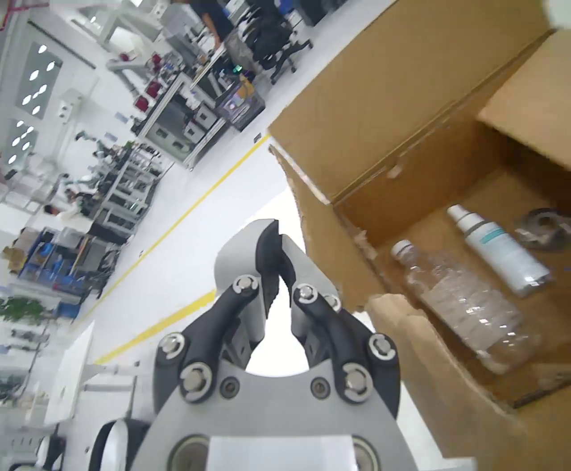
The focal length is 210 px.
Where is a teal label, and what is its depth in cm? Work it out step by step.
Position in the image: (492, 236)
Endpoints: (480, 242), (502, 229)
Size in pixels = √((502 - 480)² + (242 - 229)²) = 26 px
Actual size ≈ 3.1 cm
Depth = focal length × actual size / size in pixels = 210 × 3.1 / 26 = 25.0 cm
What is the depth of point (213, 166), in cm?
285.3
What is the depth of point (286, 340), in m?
0.42
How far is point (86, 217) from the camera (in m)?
4.15
